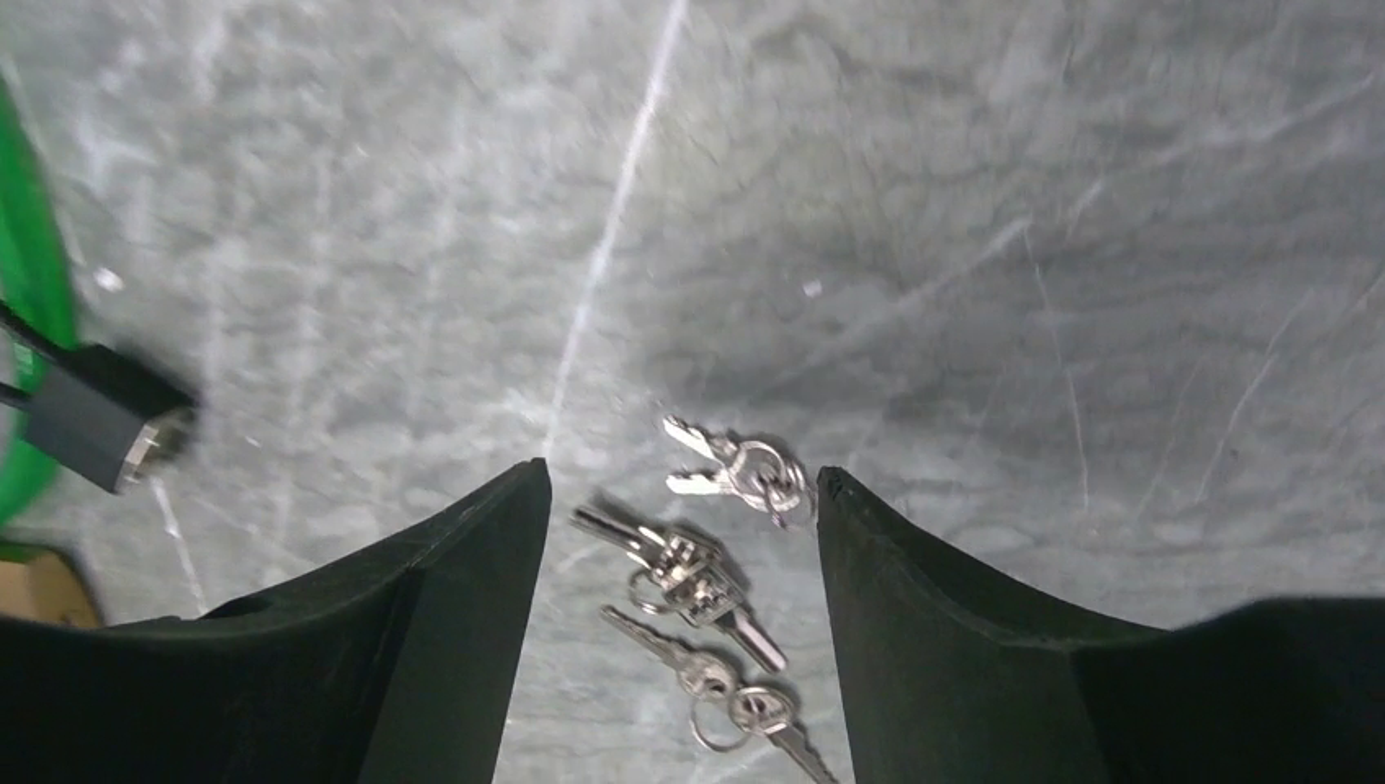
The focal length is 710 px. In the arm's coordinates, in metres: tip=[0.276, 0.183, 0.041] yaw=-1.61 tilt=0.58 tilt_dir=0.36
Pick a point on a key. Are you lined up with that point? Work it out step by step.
Key: pixel (761, 711)
Going straight down, the gripper lands at: (714, 422)
Offset right in the picture ≈ 0.013 m
Offset up in the picture ≈ -0.089 m
Picture right, in the arm's axes = (cos(yaw), sin(yaw)) = (cos(-1.61), sin(-1.61)) = (-0.039, -0.999)
Picture up, in the arm's axes = (-sin(yaw), cos(yaw)) = (0.999, -0.039)
Move = offset right * picture right + offset up * picture up = 0.013 * (-0.039, -0.999) + (-0.089) * (0.999, -0.039) = (-0.089, -0.010) m
Goal = tip + move = (0.276, 0.183) + (-0.089, -0.010) = (0.187, 0.173) m
Distance to move = sqrt((-0.089)^2 + (-0.010)^2) = 0.090 m
Lined up (within 0.02 m)? 0.090 >= 0.02, so no
